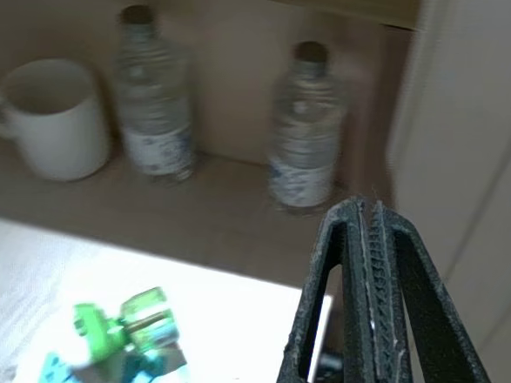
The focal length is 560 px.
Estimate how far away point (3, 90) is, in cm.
59.7
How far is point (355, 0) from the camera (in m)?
0.307
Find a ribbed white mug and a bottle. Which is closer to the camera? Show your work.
Ribbed white mug: pixel (47, 88), depth ~ 63.2 cm
Bottle: pixel (151, 64), depth ~ 54.1 cm
Depths: 54.1 < 63.2
Answer: bottle
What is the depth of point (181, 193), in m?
0.664
